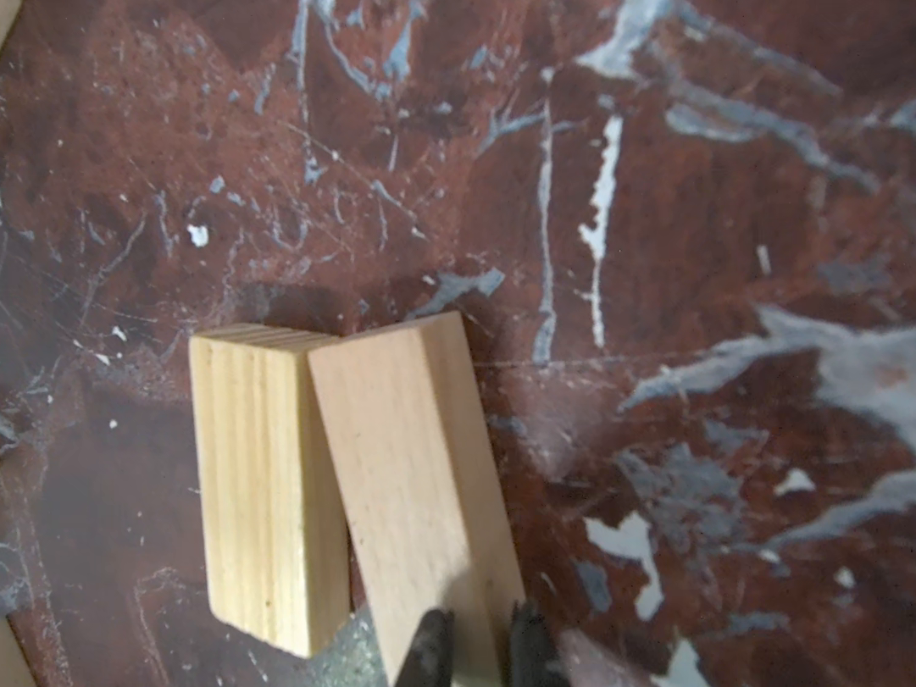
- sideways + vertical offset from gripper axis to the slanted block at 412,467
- Go 9 mm to the left and 23 mm up.
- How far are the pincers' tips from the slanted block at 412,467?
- About 27 mm from the slanted block at 412,467.
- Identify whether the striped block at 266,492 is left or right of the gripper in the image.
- Going by the photo, left.
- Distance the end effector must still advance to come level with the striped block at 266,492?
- Roughly 24 mm.
